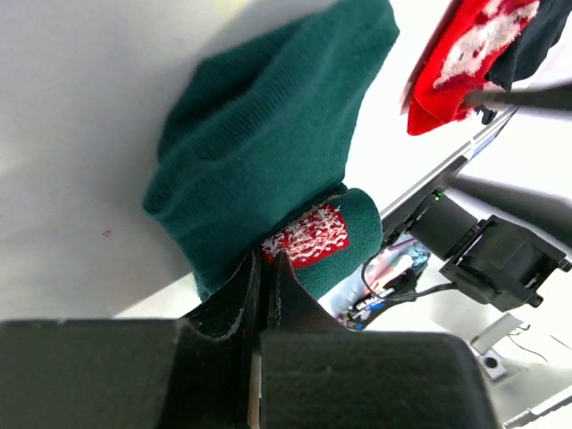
Q1. which of the spot at (399, 379) and the spot at (544, 315) does the camera see from farther away
A1. the spot at (544, 315)

Q2. What is the Euclidean distance between the spot at (544, 315) and the spot at (23, 234) (meters)?
A2. 0.415 m

Q3. Depth of the spot at (23, 234) from the viewer (meters)?
A3. 0.073 m

Q4. Which one is less deep in the scene, the spot at (332, 234) or the spot at (439, 386)?
A4. the spot at (439, 386)

Q5. Is the spot at (405, 47) less than 0.3 m from the camera?
A5. yep

